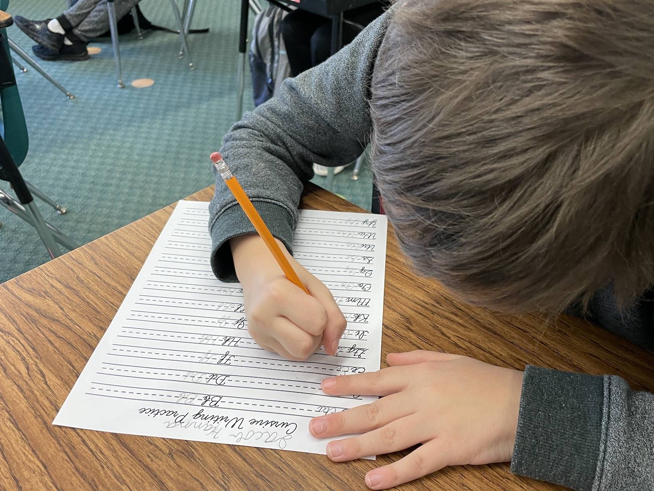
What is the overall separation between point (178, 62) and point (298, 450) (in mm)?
2727

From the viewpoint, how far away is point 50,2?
342 cm

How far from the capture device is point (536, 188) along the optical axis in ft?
1.07

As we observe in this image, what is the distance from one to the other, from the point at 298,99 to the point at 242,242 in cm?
23

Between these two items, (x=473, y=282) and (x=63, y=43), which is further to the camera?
(x=63, y=43)

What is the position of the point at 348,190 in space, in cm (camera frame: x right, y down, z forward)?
(7, -19, 186)

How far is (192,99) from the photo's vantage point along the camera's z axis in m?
2.46

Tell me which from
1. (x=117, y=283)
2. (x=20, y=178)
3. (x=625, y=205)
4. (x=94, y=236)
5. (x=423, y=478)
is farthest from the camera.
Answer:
(x=94, y=236)

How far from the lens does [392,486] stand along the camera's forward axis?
40cm

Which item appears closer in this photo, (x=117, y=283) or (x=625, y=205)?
(x=625, y=205)

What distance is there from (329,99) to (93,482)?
0.49 metres

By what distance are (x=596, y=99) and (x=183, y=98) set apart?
93.3 inches

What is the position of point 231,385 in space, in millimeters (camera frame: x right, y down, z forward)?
(-83, 122, 475)

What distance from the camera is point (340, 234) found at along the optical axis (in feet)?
2.13

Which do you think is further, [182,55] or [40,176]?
[182,55]

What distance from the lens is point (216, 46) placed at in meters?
2.98

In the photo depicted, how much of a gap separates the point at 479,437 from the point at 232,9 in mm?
3532

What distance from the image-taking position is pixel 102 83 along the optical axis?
8.44 feet

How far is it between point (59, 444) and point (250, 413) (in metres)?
0.15

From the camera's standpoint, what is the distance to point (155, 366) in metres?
0.49

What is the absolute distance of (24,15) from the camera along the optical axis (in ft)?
10.5

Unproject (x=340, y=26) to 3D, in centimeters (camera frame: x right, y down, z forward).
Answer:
(3, -56, 141)

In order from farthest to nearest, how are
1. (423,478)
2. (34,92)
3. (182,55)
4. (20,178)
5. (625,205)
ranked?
(182,55) → (34,92) → (20,178) → (423,478) → (625,205)
